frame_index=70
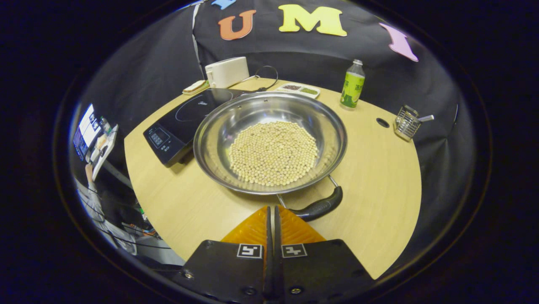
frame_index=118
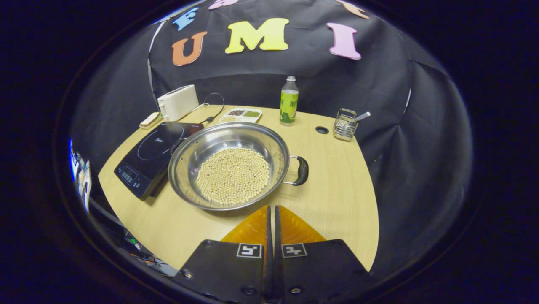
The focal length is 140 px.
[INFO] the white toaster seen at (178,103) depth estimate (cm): 48
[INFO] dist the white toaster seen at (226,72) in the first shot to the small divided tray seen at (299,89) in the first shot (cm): 34
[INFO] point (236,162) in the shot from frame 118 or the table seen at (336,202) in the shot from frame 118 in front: table seen at (336,202) in the shot from frame 118
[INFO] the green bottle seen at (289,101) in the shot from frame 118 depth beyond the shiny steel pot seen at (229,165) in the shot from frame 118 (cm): 11
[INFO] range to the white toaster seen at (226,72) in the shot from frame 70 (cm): 47
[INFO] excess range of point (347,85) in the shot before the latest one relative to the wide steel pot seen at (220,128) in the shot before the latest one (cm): 4
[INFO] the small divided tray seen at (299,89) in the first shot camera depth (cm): 46
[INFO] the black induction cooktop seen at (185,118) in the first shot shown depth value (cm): 31
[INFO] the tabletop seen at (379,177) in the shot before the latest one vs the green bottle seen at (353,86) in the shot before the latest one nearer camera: tabletop
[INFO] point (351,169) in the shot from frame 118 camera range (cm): 34
